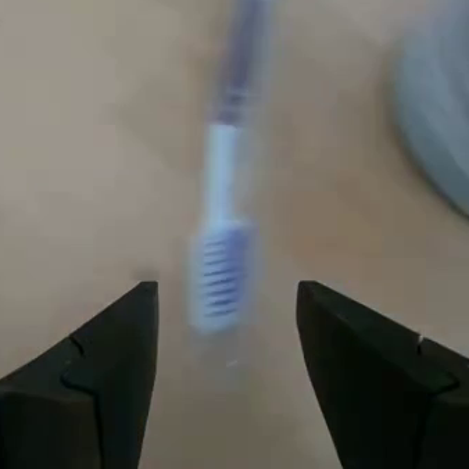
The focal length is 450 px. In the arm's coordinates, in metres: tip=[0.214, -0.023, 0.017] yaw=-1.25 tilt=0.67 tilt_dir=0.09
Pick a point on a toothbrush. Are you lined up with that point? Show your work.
Toothbrush: pixel (224, 242)
Spot straight below the gripper: (199, 311)
Offset right in the picture ≈ 0.009 m
Offset up in the picture ≈ 0.022 m
Picture right, in the arm's axes = (cos(yaw), sin(yaw)) = (cos(-1.25), sin(-1.25)) = (0.315, -0.949)
Picture up, in the arm's axes = (-sin(yaw), cos(yaw)) = (0.949, 0.315)
Move = offset right × picture right + offset up × picture up = 0.009 × (0.315, -0.949) + 0.022 × (0.949, 0.315) = (0.024, -0.002) m
New position = tip + move = (0.214, -0.023) + (0.024, -0.002) = (0.238, -0.025) m
Distance to move = √(0.024² + (-0.002)²) = 0.024 m
Lined up (within 0.02 m)? 0.024 ≥ 0.02, so no
